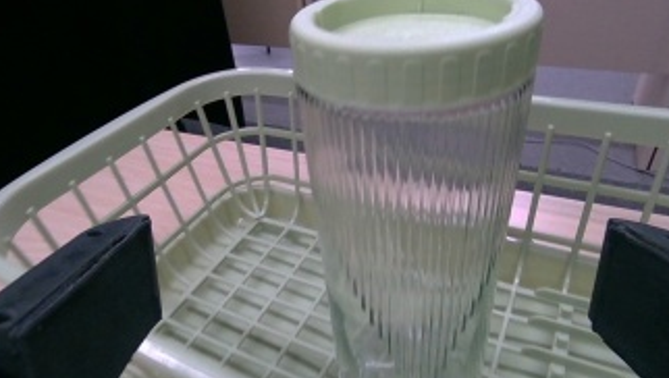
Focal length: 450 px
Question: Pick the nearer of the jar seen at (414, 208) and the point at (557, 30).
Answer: jar seen at (414, 208)

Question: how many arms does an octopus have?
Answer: Eight

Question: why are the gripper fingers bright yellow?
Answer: They aren't yellow, they're black or very dark.

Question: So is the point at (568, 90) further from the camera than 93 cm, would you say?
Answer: Yes

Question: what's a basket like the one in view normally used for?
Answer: It's normally used for holding or draining things like dishes and kitchenware.

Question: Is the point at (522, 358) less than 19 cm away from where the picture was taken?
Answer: No

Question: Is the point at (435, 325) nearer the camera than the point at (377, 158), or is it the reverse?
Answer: point at (377, 158)

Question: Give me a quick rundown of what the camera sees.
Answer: A clear ribbed container with a pale green lid stands upright in the middle of the view, in or just in front of a pale green rack with an open grid base. Two dark gripper fingers come in from the left and right edges. Behind the rack there's a pinkish wood-look surface, with a dark area at the upper left.

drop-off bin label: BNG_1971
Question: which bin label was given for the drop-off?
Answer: BNG_1971

